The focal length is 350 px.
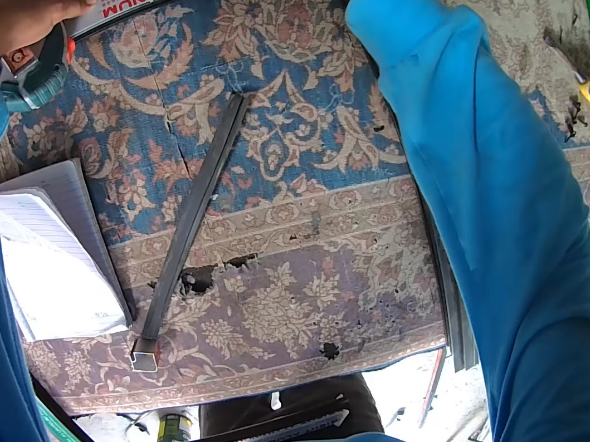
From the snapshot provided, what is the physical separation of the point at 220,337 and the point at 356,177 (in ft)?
0.75

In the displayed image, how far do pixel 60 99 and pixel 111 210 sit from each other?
0.12m

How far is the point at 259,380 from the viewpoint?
40.2cm

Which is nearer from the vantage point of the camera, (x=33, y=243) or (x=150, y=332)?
(x=33, y=243)

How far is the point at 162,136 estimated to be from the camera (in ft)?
0.94

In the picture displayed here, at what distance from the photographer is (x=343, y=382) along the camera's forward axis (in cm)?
52.6

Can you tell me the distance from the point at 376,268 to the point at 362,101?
179mm

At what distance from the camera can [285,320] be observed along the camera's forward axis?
0.38 metres

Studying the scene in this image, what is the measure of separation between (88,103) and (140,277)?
185mm

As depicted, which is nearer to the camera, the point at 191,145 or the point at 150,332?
the point at 191,145

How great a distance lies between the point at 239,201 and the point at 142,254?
11.3 cm

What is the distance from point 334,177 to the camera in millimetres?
329

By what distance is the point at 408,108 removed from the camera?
21.4 cm

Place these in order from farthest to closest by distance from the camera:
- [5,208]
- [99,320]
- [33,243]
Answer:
[99,320], [5,208], [33,243]

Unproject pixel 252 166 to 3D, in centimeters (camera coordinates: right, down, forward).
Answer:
(-3.9, -5.1, 31.2)

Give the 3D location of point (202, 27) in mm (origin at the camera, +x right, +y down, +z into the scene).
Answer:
(-75, -173, 260)

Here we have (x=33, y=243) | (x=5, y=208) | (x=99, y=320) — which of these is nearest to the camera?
(x=33, y=243)

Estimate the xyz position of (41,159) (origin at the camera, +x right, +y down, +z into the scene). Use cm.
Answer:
(-24.2, -6.8, 26.4)

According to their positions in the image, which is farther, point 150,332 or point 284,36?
point 150,332

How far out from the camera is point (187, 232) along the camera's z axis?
12.41 inches

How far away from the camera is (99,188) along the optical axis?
0.950 feet

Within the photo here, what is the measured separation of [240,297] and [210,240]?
72 mm

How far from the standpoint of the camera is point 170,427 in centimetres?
127.3
